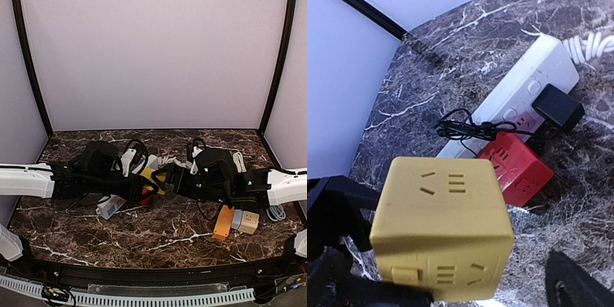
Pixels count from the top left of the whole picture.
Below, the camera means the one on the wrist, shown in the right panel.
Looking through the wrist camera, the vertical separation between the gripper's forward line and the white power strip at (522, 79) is 43 mm up.
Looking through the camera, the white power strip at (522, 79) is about 247 mm away.
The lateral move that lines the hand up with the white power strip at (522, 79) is 74 mm right.
